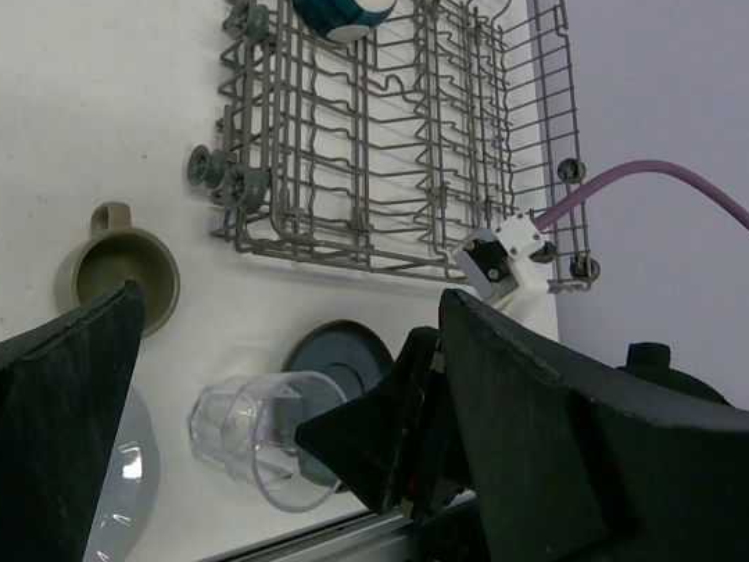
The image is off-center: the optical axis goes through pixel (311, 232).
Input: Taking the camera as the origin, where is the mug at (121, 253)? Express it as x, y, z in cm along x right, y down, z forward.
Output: (-12.2, 1.3, 34.7)
